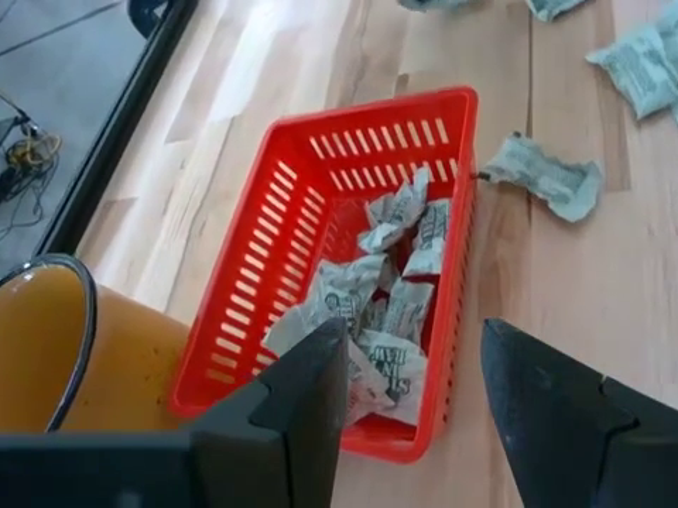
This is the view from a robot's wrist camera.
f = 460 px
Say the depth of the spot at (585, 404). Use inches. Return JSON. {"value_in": 2.5}
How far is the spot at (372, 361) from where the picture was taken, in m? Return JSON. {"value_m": 0.193}
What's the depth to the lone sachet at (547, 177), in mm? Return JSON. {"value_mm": 209}
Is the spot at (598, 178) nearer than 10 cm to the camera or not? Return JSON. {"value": false}
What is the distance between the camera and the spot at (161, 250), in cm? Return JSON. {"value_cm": 33.7}
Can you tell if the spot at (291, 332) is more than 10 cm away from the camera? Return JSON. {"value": true}
